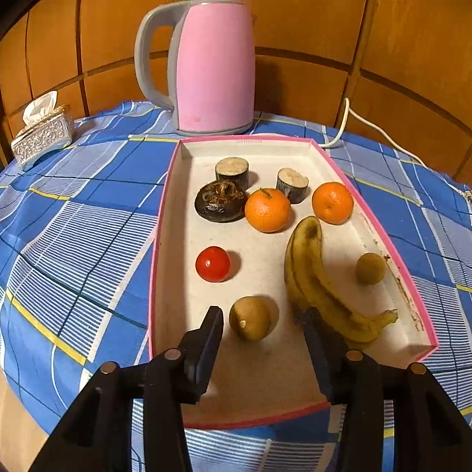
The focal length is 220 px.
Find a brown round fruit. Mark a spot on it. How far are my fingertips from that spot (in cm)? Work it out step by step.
Where the fingertips would meet: at (262, 311), depth: about 13.1 cm
Brown round fruit: at (249, 318), depth: about 12.8 cm
Forward = object depth - fingertip depth = 12.8 - 13.1 = -0.3 cm
Right of the fingertips: about -0.7 cm
Down from the fingertips: about 0.4 cm
Straight-line distance = sqrt(forward^2 + right^2 + down^2) = sqrt((-0.3)^2 + (-0.7)^2 + 0.4^2) = 0.9 cm
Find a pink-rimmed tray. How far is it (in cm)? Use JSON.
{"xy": [161, 232], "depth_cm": 15.8}
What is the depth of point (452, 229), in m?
0.281
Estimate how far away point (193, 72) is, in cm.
22.8
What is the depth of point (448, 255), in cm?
23.7
